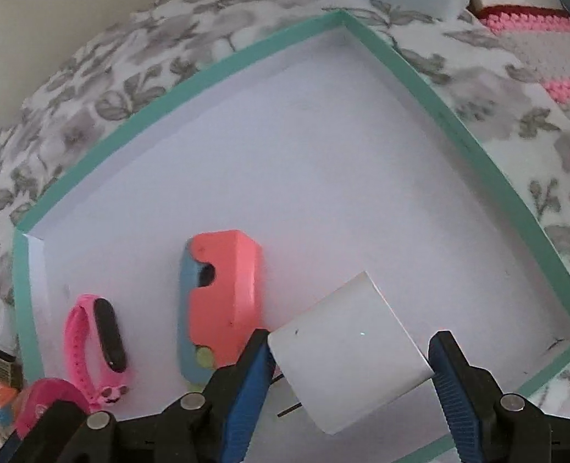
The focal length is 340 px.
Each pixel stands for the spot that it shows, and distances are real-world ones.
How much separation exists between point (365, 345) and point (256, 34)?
24.0 cm

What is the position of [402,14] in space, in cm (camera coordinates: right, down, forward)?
(8.1, -16.9, 21.0)

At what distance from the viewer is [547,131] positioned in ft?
0.490

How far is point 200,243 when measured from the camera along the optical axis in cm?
15.7

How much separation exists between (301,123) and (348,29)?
7.5 centimetres

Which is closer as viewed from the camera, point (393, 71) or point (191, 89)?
point (393, 71)

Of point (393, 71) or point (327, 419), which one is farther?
point (393, 71)

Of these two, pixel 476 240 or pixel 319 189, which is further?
pixel 319 189

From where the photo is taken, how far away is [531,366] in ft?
0.370

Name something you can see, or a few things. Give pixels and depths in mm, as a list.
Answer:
- white charger (348, 352): 99 mm

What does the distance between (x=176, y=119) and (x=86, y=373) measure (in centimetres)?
17.3

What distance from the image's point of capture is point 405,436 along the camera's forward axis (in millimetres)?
122

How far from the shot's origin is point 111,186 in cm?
22.0

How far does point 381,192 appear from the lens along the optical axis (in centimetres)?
16.3

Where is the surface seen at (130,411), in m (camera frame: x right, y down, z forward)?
(-0.094, 0.100, 0.162)

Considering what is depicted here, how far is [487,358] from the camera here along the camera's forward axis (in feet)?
0.400

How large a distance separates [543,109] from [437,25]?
10.2 centimetres

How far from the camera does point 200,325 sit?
0.472ft
